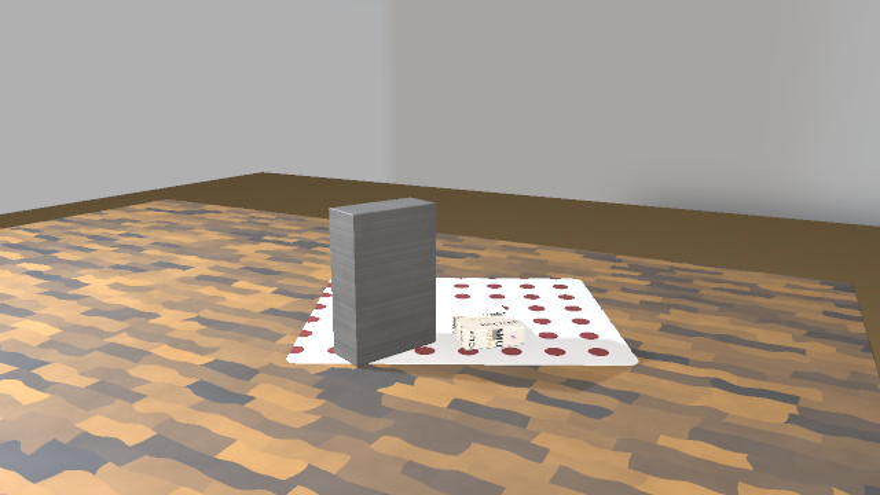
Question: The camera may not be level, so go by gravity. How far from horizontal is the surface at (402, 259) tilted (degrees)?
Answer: 90

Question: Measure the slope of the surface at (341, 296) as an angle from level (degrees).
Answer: 90

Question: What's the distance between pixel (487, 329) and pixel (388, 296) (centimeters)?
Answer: 12.3

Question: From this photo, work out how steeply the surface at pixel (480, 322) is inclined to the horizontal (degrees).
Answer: 0

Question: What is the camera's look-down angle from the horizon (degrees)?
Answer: 14

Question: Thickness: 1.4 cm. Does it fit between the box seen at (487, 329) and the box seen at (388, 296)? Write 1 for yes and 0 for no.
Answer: 1

